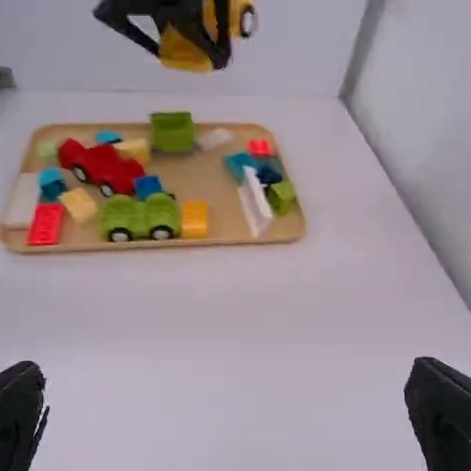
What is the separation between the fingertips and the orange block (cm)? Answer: Close to 38.8 cm.
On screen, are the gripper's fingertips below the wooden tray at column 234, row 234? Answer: Yes.
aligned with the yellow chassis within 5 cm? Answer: no
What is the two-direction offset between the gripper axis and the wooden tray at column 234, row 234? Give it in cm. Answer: It's 0.9 cm to the right and 13.5 cm down in the gripper's frame.
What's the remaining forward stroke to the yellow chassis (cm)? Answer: 29.4 cm from the fingertips.
